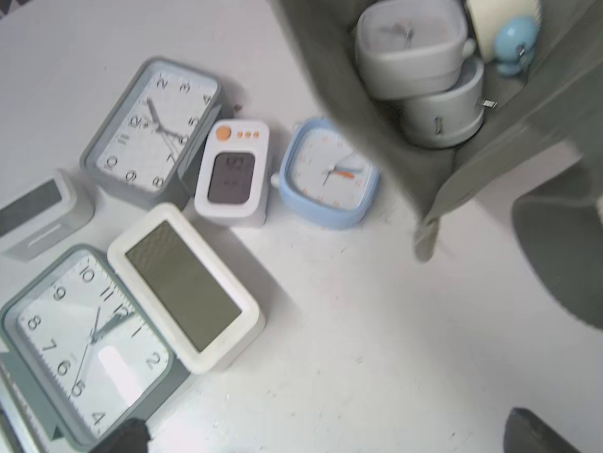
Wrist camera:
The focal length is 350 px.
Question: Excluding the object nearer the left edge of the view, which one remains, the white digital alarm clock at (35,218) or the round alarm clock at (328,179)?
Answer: the round alarm clock

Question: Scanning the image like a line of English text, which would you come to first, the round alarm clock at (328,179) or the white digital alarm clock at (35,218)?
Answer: the white digital alarm clock

